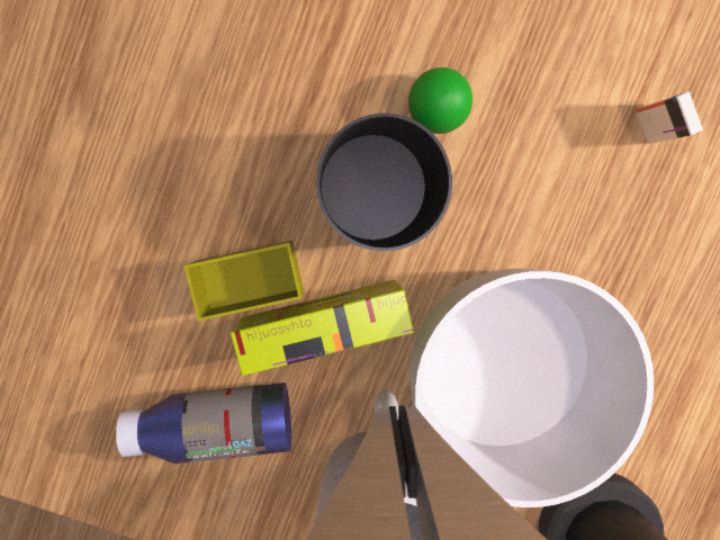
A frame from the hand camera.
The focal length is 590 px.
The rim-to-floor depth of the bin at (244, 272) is 3 cm.
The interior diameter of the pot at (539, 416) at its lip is 14 cm.
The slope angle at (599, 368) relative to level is 79 deg.
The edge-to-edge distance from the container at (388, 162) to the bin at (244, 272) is 3 cm.
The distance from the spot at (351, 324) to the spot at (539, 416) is 17 cm.
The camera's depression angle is 83 deg.
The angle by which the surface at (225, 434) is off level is 1 deg.
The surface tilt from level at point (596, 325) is 81 deg.
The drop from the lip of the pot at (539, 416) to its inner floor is 7 cm.
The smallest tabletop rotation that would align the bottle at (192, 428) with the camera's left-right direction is 5 deg.
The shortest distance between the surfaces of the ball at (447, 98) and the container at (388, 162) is 1 cm.
